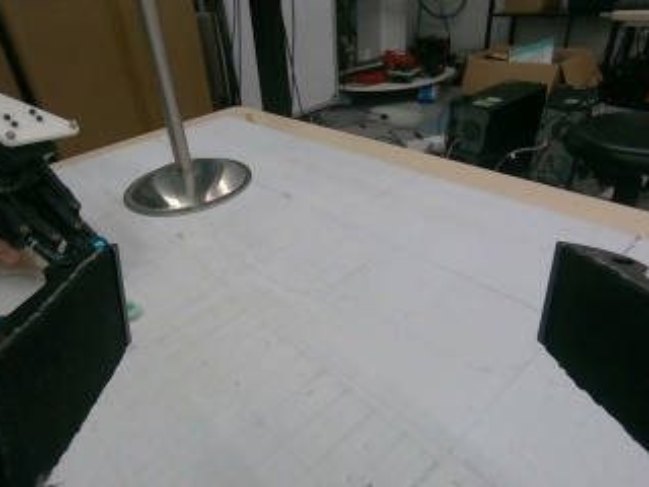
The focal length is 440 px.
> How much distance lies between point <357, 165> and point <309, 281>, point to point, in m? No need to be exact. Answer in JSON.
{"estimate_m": 0.22}
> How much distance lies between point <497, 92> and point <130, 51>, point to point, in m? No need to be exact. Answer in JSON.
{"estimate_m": 1.48}
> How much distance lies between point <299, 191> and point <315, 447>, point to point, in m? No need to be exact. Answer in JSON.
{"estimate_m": 0.30}
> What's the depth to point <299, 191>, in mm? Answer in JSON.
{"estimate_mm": 470}
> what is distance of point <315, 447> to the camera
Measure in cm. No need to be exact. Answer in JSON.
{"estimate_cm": 22}
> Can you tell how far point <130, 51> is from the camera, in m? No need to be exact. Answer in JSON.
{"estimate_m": 1.76}
